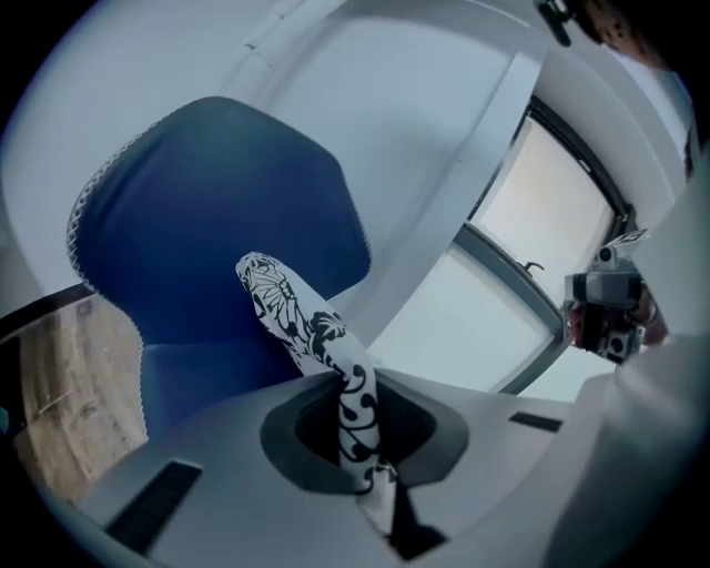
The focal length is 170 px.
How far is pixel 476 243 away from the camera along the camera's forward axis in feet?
1.945

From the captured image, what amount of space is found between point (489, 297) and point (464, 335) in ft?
0.734

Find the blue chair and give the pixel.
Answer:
[211, 211]

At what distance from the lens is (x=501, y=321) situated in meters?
0.656

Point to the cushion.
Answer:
[292,313]

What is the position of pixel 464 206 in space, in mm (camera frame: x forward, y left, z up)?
(360, -272, 197)

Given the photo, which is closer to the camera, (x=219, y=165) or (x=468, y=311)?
(x=219, y=165)

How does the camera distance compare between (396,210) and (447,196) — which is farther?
(396,210)

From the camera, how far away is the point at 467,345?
0.743 m

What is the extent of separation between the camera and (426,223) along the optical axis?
0.408 metres

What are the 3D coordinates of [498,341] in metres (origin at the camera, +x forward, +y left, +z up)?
(0.679, -0.719, -0.286)

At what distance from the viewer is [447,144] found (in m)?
0.341

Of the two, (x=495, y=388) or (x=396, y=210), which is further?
(x=495, y=388)

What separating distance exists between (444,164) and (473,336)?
768 mm

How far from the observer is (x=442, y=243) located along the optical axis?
0.403 meters

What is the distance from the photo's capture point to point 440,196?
1.232 feet

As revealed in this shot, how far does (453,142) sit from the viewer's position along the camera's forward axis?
0.334 m

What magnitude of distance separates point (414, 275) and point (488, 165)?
1.188 feet

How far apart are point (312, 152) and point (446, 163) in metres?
0.350
